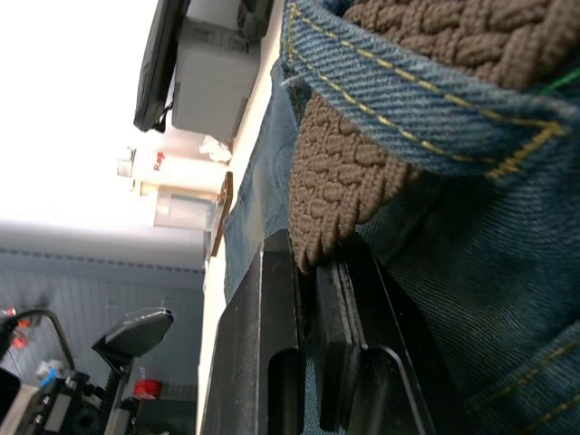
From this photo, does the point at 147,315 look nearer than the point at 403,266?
No

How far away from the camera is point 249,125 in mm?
628

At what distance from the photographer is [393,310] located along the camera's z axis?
61 mm

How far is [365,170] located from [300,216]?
0.019 meters

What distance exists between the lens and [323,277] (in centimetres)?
6.6

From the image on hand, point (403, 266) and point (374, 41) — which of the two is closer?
point (374, 41)

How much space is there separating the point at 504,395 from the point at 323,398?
0.116 ft

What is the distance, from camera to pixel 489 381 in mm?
71

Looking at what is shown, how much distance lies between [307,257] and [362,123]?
1.05 inches

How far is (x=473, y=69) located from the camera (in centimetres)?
5.3

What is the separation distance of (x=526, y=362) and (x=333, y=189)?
49mm

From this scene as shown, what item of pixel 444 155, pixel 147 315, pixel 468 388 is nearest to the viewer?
pixel 444 155

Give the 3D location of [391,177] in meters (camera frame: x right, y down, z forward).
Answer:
(0.017, -0.006, 0.059)

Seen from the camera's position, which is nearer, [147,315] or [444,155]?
[444,155]

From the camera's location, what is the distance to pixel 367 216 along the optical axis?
2.47 inches

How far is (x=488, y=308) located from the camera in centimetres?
7.4

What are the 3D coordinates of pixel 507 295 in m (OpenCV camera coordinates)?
(0.043, 0.016, 0.070)

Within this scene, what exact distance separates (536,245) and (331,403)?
45 millimetres

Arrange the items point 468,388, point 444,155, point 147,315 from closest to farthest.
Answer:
point 444,155, point 468,388, point 147,315

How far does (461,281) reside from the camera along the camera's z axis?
78mm

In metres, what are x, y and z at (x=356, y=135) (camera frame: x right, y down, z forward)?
(0.012, -0.014, 0.065)

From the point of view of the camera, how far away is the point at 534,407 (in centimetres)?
6.3
